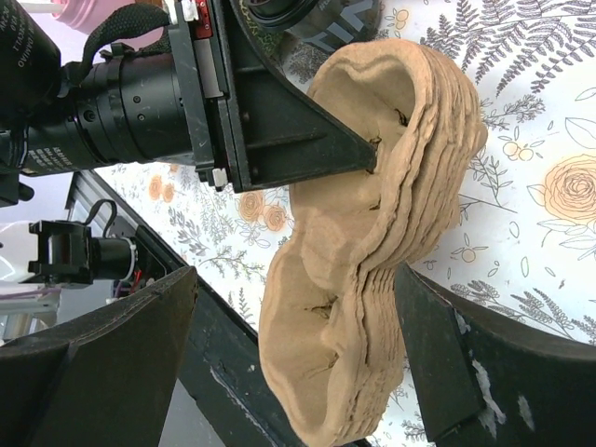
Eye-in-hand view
Q: Determine the left-right offset of the black coffee cup from the fingertips. Round it.
A: Right 2 cm.
Q: How much reach is still needed along the approach axis to get level with the black lid? Round it.
A: 21 cm.
Q: What's the distance to the black coffee cup from the camera position? Round it.
A: 28 cm.
Q: Tell me which way, left or right, the TCP should go for the black lid.
A: Left.
